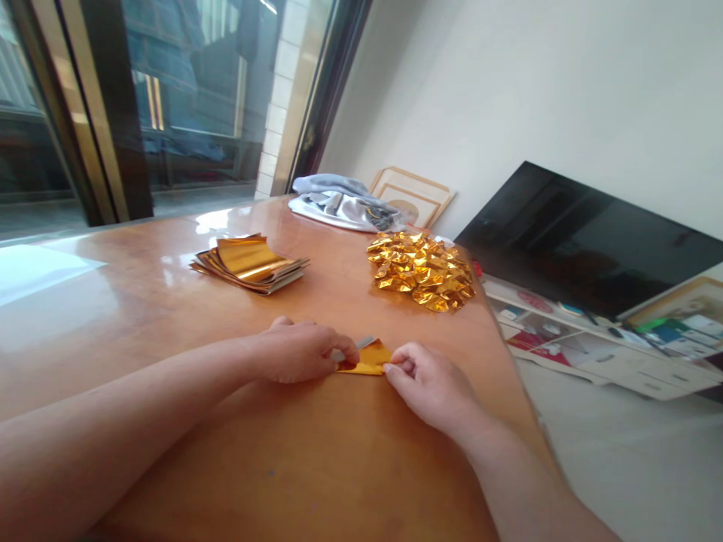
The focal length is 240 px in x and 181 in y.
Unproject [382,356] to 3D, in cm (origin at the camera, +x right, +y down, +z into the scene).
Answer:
(3.1, 16.9, 34.6)

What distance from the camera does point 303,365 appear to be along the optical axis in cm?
22.9

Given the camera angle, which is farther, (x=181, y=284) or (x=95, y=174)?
(x=95, y=174)

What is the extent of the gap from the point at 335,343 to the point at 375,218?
2.426 feet

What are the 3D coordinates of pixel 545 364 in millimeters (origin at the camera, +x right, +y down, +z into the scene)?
(1296, 879, 1592)

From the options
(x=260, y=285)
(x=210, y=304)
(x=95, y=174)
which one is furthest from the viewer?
(x=95, y=174)

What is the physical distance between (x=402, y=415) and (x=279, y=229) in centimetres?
139.7

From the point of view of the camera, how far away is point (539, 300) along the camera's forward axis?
149.5 cm

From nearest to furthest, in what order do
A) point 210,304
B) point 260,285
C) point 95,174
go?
point 210,304 → point 260,285 → point 95,174

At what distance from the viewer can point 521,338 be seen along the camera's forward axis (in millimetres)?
1660

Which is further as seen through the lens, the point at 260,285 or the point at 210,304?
the point at 260,285

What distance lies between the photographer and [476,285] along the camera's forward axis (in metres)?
0.72

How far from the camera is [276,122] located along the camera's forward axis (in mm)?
1230

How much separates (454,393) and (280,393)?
187 millimetres

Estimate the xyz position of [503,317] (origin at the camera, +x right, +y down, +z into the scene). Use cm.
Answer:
(92.5, 40.4, 149.7)

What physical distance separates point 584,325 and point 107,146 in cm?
225.6

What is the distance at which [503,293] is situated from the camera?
139.8 centimetres

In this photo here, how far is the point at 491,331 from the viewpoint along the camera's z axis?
504 millimetres

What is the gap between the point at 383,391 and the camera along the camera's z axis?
30.7 cm

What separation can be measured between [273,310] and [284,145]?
129.2 cm

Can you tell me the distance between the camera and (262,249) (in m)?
0.47

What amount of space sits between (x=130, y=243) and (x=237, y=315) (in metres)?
0.27
